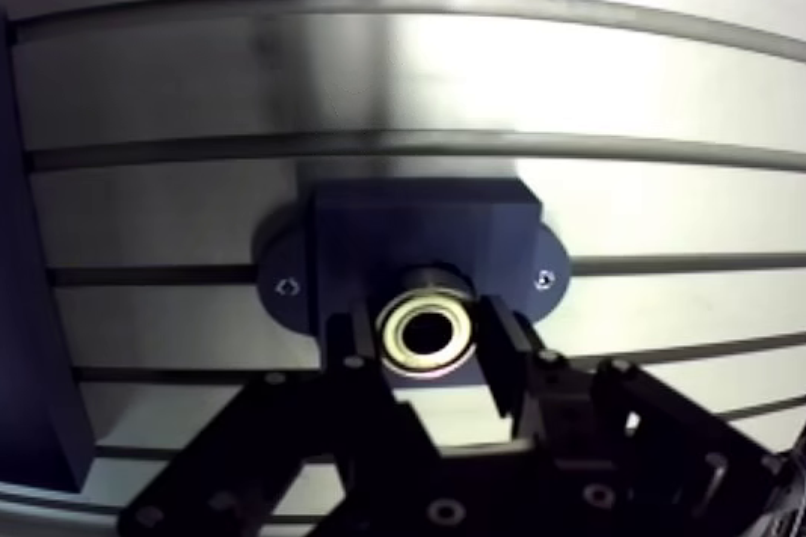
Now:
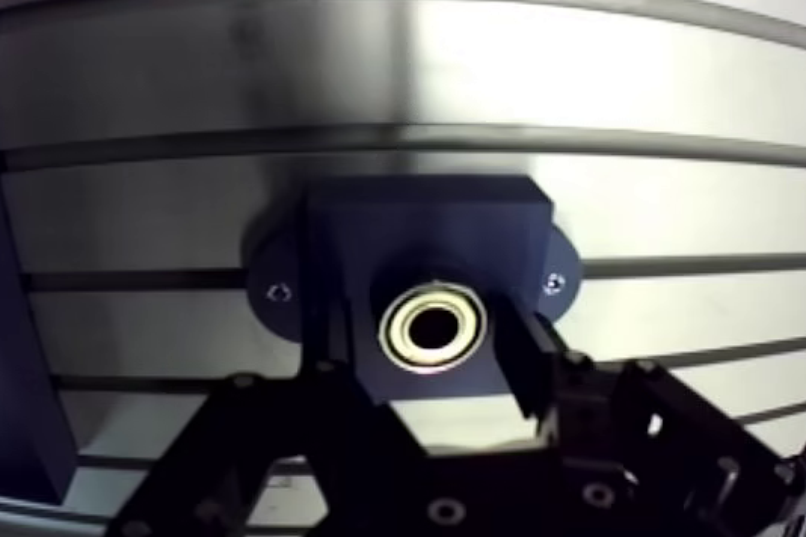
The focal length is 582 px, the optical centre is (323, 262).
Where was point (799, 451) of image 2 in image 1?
[790, 446]
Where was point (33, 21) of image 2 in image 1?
[63, 31]
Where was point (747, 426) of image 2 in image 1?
[732, 422]
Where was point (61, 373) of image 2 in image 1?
[82, 365]
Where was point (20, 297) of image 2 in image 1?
[45, 292]
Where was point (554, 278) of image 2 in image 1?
[545, 275]
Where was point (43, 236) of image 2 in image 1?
[68, 233]
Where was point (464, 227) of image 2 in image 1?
[463, 225]
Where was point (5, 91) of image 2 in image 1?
[35, 95]
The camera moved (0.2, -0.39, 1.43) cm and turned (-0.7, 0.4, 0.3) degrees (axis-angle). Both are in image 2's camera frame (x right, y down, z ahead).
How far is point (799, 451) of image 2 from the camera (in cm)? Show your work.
In image 1: (790, 446)
Lens distortion: too large to triangulate
Depth by eye ≈ 26.8 cm
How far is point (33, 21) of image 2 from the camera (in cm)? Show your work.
In image 1: (63, 31)
Lens distortion: too large to triangulate
Depth by eye ≈ 16.4 cm
